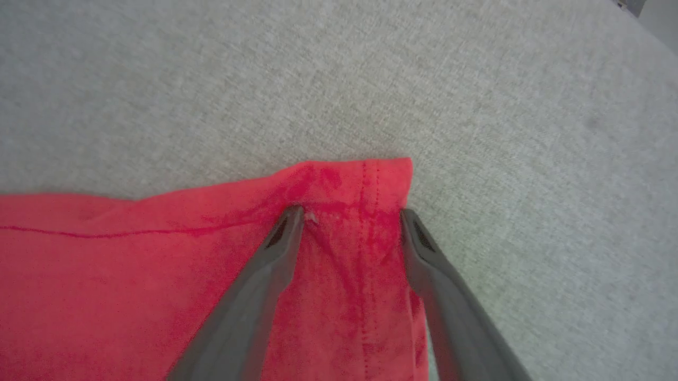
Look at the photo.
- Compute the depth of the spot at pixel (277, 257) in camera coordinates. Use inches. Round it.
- 3 in
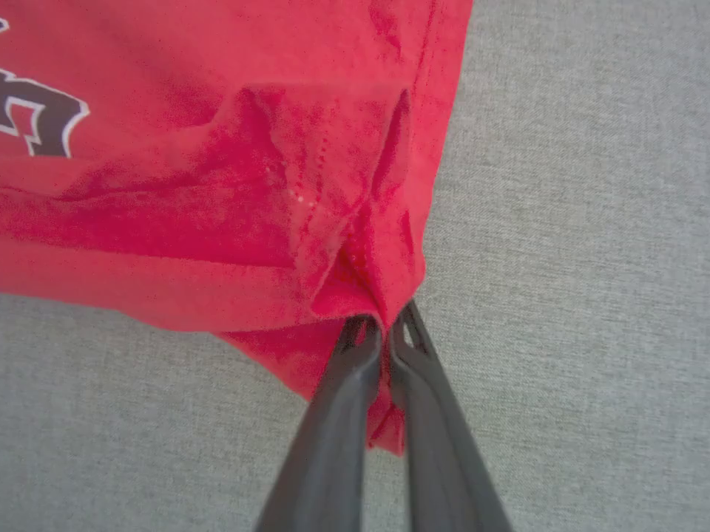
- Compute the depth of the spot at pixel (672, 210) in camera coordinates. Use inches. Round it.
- 6 in
